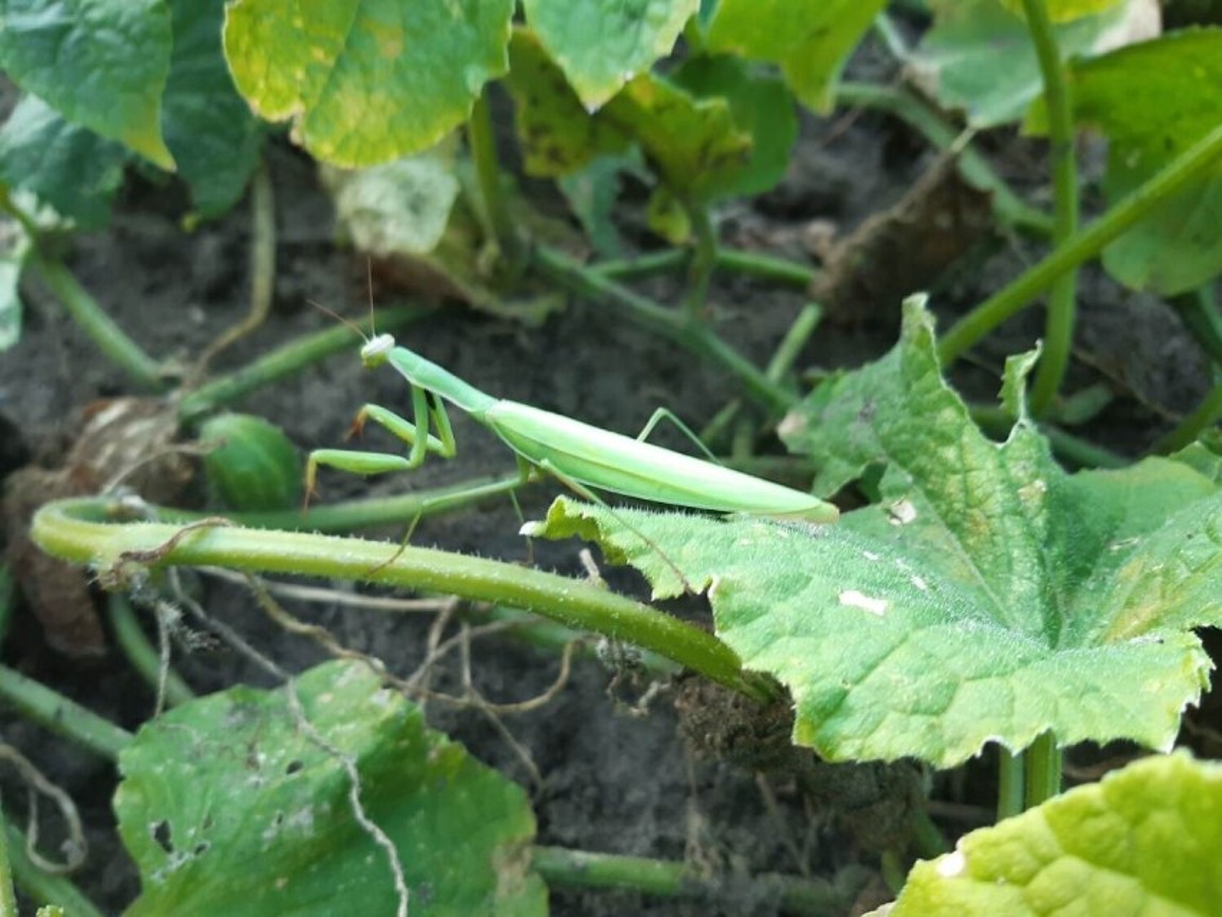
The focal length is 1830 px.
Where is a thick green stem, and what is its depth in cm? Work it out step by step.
Location: (382, 568)
Opposite edges: (38, 517), (766, 689)
Apparent span = √((766 - 38)² + (689 - 517)²) = 748 px
Physical span ≈ 9.9 cm
Depth = focal length × physical span / apparent span = 1830 × 9.9 / 748 = 24.2 cm
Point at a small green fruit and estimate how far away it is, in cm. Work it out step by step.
Location: (251, 464)
Opposite edges: (208, 419), (293, 505)
Apparent span = √((293 - 208)² + (505 - 419)²) = 121 px
Physical span ≈ 2.0 cm
Depth = focal length × physical span / apparent span = 1830 × 2.0 / 121 = 30.2 cm
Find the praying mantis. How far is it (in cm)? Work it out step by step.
Location: (555, 447)
Opposite edges: (362, 408), (835, 511)
Apparent span = √((835 - 362)² + (511 - 408)²) = 484 px
Physical span ≈ 6.8 cm
Depth = focal length × physical span / apparent span = 1830 × 6.8 / 484 = 25.7 cm
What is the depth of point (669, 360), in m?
0.349
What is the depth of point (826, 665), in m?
0.208
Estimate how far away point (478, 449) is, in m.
0.334
